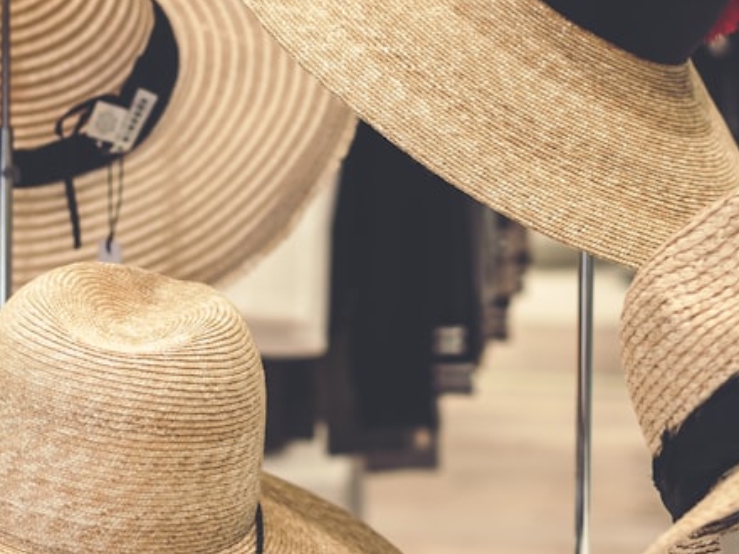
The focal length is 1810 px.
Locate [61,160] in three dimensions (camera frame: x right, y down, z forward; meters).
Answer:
(-0.25, -0.09, 1.46)

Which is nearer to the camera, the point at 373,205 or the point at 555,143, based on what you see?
the point at 555,143

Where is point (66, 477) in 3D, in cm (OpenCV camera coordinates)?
(-17, 11, 103)

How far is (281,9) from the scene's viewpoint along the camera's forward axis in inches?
42.0

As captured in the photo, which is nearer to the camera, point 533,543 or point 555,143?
point 555,143

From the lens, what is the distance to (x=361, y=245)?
97.0 inches

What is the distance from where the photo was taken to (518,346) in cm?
502

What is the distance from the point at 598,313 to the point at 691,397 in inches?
171

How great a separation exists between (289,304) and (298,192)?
103cm

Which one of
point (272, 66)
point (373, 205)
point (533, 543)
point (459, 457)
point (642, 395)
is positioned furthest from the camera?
point (459, 457)

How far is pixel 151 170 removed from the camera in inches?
57.5

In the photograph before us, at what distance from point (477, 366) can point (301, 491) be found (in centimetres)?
135

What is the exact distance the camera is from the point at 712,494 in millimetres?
901

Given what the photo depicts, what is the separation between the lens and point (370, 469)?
263 cm

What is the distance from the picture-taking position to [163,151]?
4.78 feet

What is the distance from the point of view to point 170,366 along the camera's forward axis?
1.04 meters

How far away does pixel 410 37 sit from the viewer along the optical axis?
3.53 ft

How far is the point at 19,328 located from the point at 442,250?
1448 millimetres

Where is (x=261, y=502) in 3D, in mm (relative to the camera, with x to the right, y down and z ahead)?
(-69, 144, 1180)

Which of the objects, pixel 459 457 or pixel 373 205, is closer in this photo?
pixel 373 205

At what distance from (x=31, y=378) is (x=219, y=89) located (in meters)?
0.47

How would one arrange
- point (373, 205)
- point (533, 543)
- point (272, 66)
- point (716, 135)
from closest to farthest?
1. point (716, 135)
2. point (272, 66)
3. point (373, 205)
4. point (533, 543)

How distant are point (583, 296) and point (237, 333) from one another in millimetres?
318
